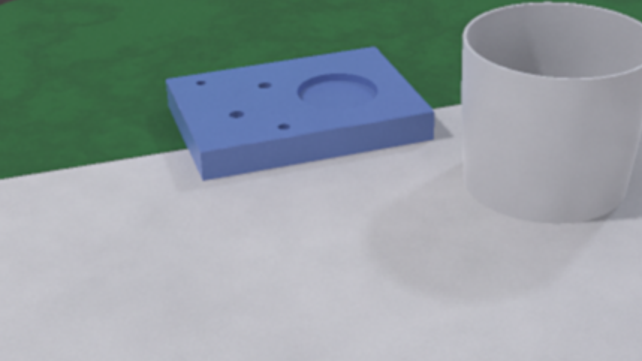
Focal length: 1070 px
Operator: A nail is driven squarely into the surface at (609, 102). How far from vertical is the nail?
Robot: ~88 degrees
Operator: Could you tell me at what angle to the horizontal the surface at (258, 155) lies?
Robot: ~90 degrees
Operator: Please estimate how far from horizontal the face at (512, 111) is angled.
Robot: ~88 degrees
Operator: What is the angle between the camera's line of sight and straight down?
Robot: ~59 degrees
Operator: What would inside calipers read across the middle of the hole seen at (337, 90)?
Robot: ~1.4 inches
